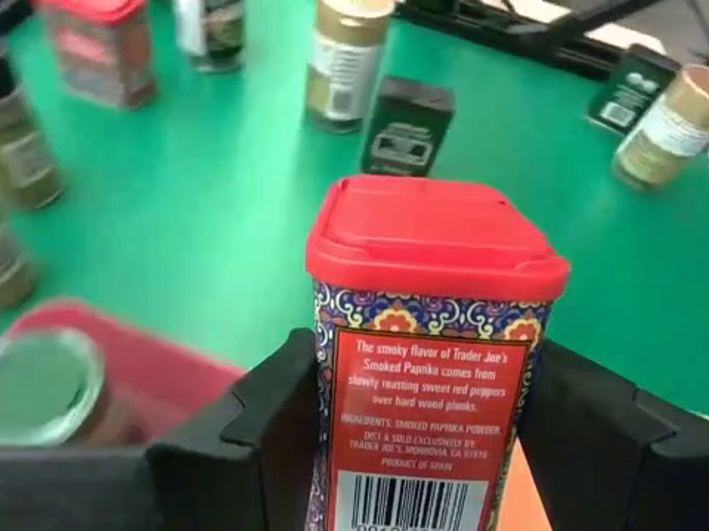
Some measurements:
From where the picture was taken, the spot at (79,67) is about 379 mm away.
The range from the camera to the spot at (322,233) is 82 mm.
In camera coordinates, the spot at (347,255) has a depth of 77 mm.
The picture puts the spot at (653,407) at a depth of 65 mm.
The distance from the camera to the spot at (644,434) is 59 mm.
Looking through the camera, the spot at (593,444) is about 67 mm away.
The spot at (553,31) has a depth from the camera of 570 mm.
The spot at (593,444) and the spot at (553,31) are 626 mm apart.
